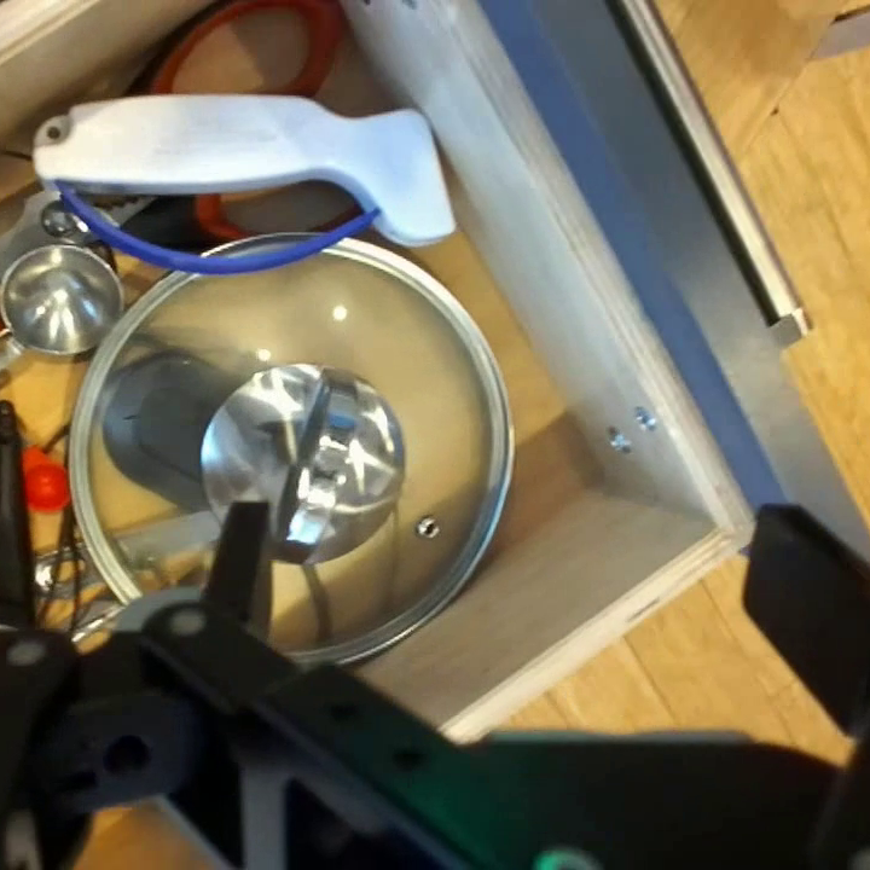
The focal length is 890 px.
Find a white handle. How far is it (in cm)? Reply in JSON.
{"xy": [170, 143], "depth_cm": 29.8}
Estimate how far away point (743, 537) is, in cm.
30.5
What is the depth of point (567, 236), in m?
0.276
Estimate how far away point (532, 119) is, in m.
0.267
